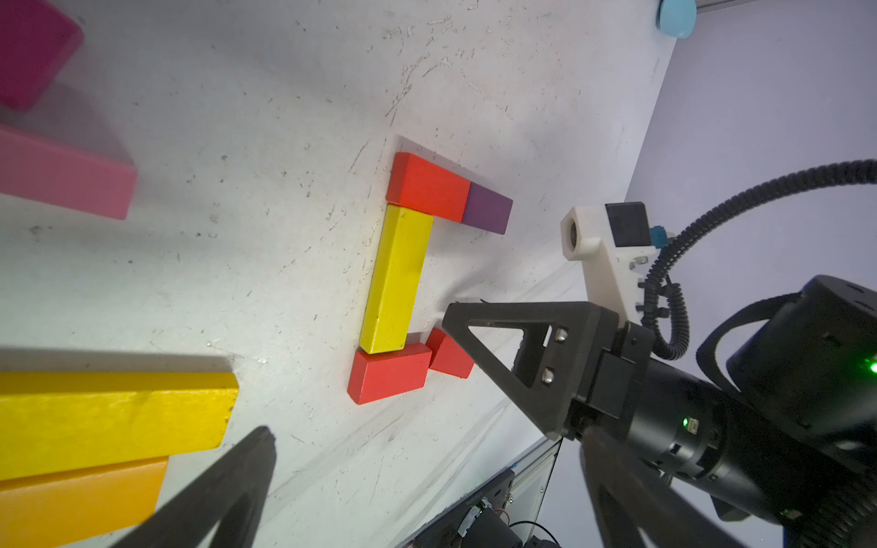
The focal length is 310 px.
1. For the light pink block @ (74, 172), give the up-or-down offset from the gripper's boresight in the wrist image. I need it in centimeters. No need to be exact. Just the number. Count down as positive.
-7
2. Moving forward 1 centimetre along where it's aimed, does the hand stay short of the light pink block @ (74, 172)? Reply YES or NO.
YES.
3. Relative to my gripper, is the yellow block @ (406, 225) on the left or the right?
left
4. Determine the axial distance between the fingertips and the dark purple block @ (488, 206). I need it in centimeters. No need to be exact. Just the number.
17
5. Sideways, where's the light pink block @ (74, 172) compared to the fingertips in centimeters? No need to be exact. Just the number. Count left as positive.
+10
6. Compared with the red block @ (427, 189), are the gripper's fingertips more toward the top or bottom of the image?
Bottom.
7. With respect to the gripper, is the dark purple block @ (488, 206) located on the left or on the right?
right
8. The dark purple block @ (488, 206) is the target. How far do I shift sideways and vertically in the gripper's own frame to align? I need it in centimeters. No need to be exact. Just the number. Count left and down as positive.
-5, -2
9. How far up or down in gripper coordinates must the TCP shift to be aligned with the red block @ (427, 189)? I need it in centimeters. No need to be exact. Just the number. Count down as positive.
-4
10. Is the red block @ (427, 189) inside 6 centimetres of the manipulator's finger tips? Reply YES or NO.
NO.
